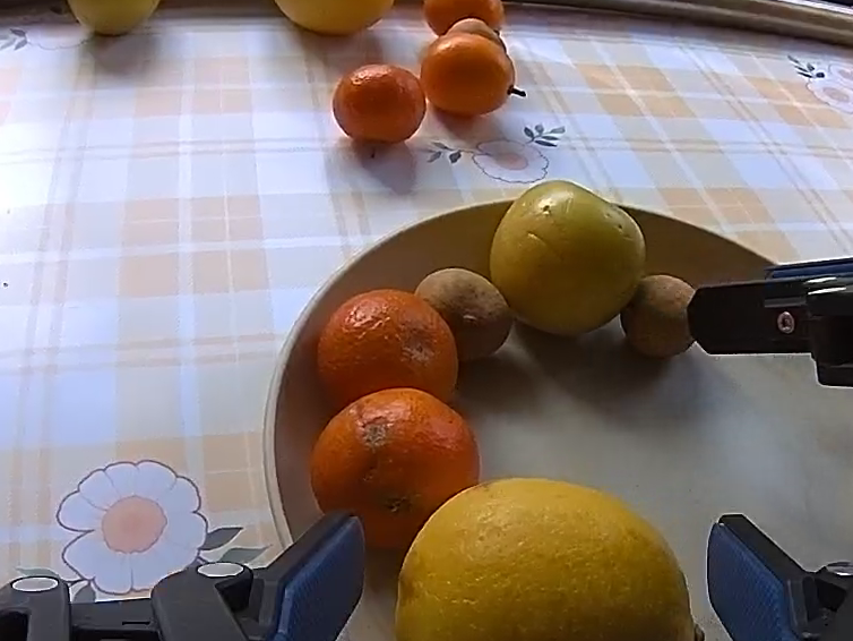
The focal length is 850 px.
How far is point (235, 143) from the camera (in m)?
0.309
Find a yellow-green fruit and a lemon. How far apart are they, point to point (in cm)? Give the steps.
Yellow-green fruit: pixel (569, 251), depth: about 24.1 cm
Lemon: pixel (544, 614), depth: about 13.8 cm
Difference across the image: about 7.0 cm
Depth difference = 24.1 - 13.8 = 10.3 cm
Straight-line distance = sqrt(difference across the image^2 + depth difference^2) = sqrt(7.0^2 + 10.3^2) = 12.5 cm
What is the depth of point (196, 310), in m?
0.248
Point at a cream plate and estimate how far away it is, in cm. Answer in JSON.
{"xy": [845, 476], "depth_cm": 25.1}
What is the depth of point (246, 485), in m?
0.211
